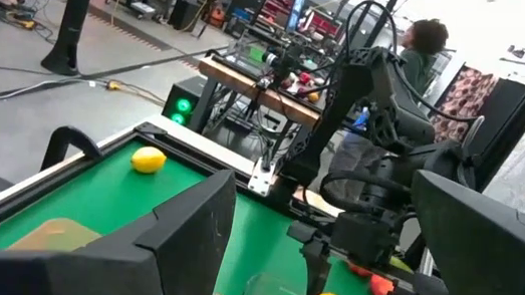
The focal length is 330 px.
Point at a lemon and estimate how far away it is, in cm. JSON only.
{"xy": [148, 159], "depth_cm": 65.0}
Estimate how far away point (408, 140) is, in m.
0.392
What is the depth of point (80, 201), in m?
0.522
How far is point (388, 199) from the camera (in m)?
0.370
